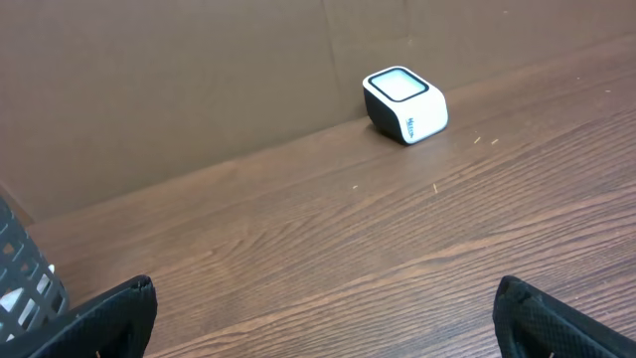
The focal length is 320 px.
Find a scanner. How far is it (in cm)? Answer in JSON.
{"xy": [404, 103], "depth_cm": 48.3}
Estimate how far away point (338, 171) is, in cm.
48.8
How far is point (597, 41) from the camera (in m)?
0.665
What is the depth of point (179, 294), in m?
0.348
